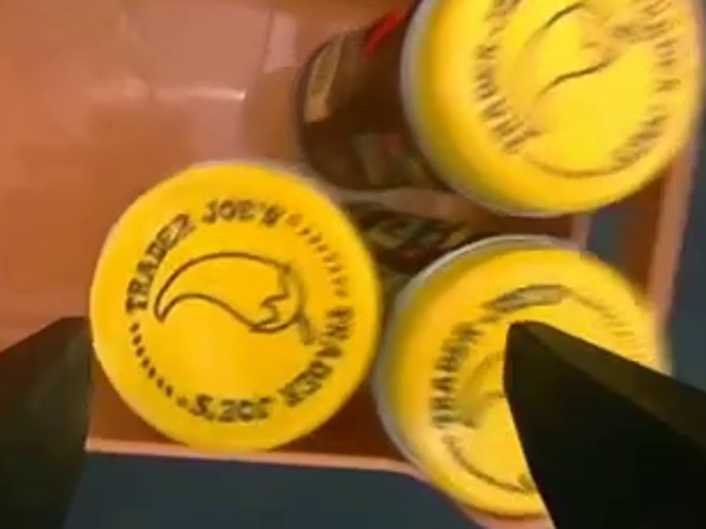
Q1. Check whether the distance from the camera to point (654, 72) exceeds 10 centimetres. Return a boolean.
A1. true

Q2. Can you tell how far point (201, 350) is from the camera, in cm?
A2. 12.2

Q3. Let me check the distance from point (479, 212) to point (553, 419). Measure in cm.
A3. 6.0

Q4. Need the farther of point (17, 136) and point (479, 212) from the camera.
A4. point (17, 136)

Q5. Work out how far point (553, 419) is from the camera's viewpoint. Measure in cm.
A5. 9.9

